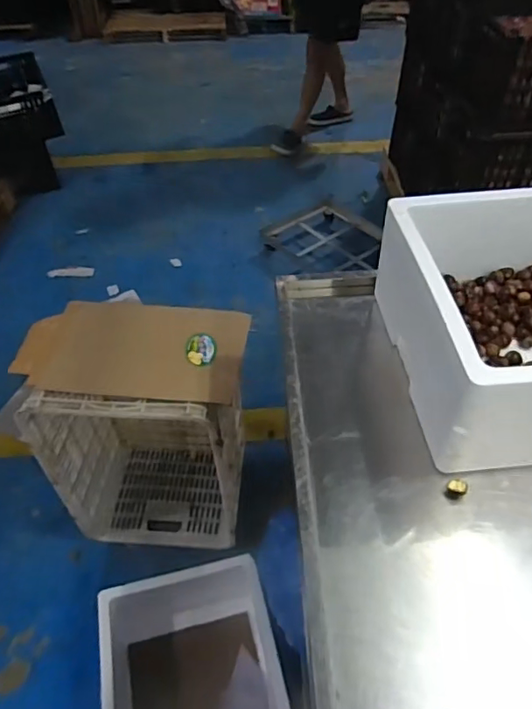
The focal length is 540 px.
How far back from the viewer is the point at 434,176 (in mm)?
2115

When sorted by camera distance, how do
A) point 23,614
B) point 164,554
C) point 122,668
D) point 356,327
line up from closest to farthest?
point 356,327
point 122,668
point 23,614
point 164,554

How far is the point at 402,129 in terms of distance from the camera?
95.98 inches

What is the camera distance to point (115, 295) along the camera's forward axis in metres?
2.250

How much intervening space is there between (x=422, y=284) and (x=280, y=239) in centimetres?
176.1

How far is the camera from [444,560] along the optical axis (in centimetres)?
64.2

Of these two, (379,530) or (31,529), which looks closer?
(379,530)

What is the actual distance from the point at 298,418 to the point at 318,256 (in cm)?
166.2

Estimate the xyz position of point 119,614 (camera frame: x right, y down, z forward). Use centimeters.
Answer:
(-33.7, 59.6, 125.2)

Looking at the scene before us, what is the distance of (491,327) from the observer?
2.738ft

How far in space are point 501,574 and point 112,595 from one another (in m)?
0.931

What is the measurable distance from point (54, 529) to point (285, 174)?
203.8 centimetres

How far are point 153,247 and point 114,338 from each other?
127.2cm

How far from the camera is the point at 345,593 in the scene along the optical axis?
23.90 inches

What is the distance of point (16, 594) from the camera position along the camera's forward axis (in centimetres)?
141.1

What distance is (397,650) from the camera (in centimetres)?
57.1

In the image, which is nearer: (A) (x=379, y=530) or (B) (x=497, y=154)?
(A) (x=379, y=530)

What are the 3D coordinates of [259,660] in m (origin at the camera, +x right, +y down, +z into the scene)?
(-0.016, 0.727, 1.295)

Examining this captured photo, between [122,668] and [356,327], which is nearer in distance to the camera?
[356,327]

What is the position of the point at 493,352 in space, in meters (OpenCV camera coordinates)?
(0.334, -0.003, 0.802)

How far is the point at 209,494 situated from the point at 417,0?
2.003m

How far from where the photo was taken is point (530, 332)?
825 mm

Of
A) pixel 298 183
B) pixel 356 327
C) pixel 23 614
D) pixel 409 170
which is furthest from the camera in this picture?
pixel 298 183
